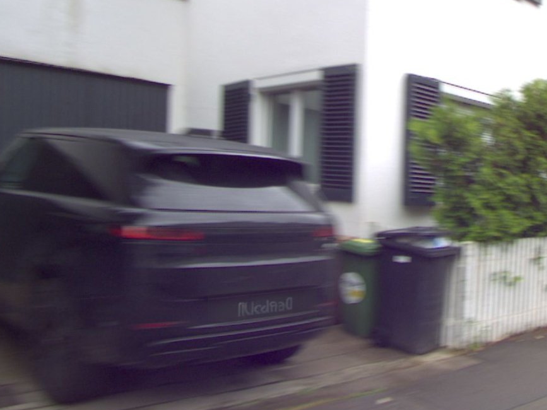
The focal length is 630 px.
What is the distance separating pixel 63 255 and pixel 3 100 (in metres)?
4.61

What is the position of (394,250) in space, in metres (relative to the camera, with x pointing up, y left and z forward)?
(-0.41, -1.13, 5.73)

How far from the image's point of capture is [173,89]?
963cm

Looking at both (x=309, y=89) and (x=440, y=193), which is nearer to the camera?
(x=440, y=193)

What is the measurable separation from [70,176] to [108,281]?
1.04m

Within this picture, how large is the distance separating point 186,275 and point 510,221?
11.8ft

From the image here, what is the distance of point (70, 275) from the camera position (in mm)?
4047

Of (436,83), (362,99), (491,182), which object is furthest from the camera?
(436,83)

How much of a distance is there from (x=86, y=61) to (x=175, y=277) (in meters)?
5.84

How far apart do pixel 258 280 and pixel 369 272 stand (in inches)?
90.5

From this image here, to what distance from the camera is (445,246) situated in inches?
219

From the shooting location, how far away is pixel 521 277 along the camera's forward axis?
20.2 ft

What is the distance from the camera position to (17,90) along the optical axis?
26.9 feet

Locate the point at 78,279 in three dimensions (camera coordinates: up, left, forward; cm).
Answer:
(-43, 116, 399)

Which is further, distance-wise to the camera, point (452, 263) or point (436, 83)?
point (436, 83)

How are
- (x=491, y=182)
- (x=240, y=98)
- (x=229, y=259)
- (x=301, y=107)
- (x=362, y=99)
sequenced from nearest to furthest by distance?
(x=229, y=259) → (x=491, y=182) → (x=362, y=99) → (x=301, y=107) → (x=240, y=98)

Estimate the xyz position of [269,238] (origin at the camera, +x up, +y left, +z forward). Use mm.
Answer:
(-203, 16, 4064)

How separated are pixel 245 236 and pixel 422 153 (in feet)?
9.50

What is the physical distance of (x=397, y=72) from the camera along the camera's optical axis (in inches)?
283

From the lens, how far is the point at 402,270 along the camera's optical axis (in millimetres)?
5663

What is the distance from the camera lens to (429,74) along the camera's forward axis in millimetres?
7499

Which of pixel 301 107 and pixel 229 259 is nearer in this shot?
pixel 229 259

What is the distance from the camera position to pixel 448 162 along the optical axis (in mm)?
6045
